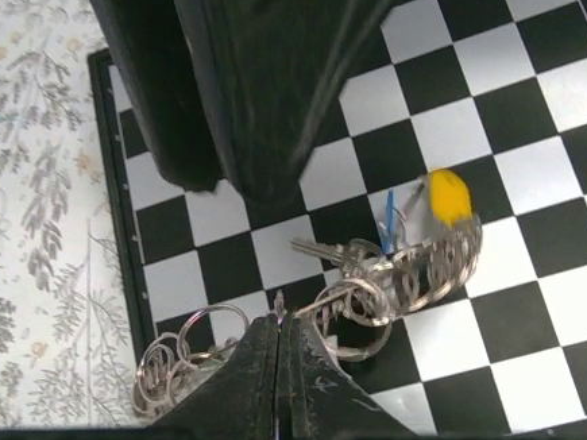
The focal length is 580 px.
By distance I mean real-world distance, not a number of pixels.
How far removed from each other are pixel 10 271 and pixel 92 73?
14.9 centimetres

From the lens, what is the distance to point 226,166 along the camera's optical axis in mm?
110

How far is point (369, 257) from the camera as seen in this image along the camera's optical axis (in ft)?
1.049

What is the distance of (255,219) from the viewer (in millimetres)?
344

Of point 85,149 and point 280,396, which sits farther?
point 85,149

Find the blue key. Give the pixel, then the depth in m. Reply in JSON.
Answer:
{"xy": [389, 213], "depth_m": 0.322}

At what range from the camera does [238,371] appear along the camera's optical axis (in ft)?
0.328

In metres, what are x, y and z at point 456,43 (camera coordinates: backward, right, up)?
(-0.340, 0.094, 0.101)

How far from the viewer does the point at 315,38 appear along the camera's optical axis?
0.353 feet

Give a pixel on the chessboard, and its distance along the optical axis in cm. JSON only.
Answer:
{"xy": [584, 265], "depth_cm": 29.1}

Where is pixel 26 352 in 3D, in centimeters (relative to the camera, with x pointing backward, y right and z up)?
(-38.5, -18.0, -9.0)

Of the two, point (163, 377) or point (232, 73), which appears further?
point (163, 377)

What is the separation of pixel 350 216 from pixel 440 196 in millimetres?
51

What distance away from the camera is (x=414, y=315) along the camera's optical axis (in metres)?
0.306

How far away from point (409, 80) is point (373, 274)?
4.62 inches

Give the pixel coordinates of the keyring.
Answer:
(402, 271)

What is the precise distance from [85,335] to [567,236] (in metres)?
0.296

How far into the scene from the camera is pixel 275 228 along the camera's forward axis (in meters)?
0.339

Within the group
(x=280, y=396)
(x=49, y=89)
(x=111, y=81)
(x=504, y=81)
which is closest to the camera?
(x=280, y=396)

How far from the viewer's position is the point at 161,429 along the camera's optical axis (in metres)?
0.033
